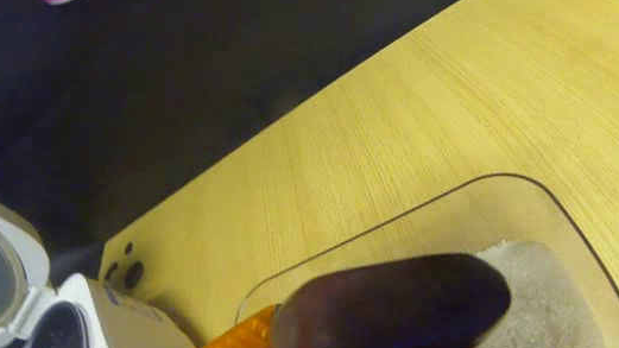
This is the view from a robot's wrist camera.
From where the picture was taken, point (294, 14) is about 15.2 inches away.
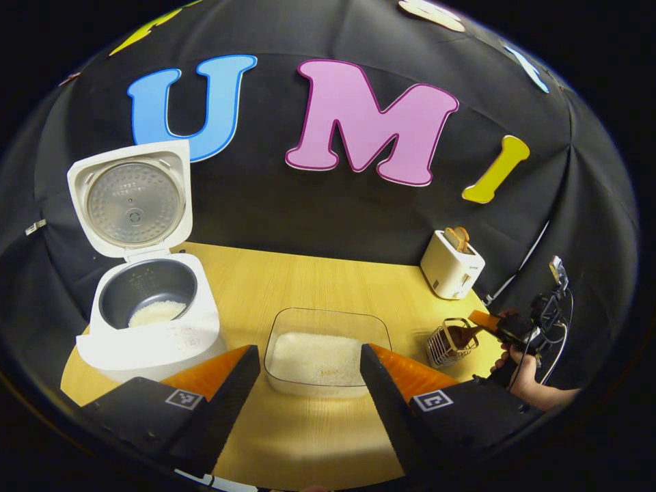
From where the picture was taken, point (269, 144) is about 16.4 inches away.
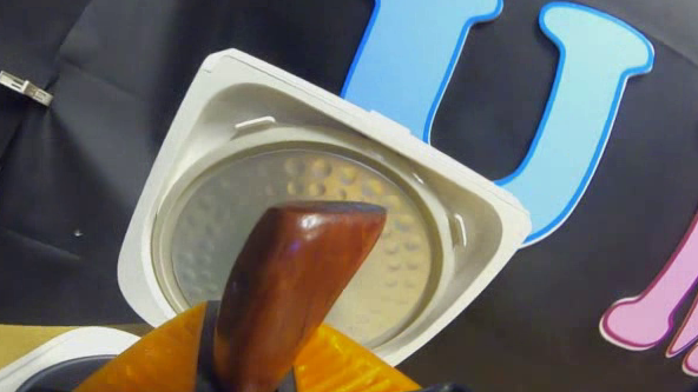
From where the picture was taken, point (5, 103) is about 16.4 inches away.
